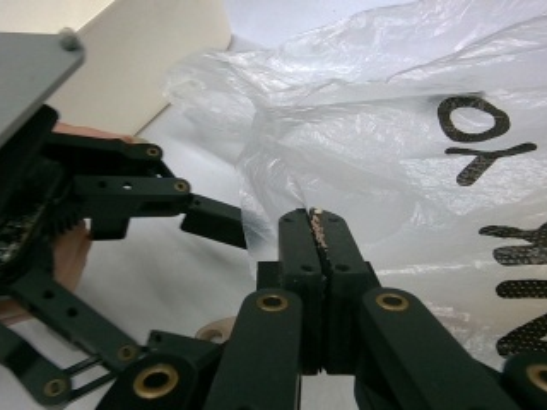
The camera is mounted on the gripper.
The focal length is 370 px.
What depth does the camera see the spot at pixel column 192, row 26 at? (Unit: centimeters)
28.7 cm
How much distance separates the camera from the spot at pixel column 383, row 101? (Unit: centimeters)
24.2 cm
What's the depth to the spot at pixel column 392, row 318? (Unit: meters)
0.065 m
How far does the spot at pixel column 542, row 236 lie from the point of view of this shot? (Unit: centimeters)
17.6 cm
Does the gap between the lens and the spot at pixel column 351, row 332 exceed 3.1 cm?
yes
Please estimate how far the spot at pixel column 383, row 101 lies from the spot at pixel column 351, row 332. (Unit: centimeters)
19.7 cm
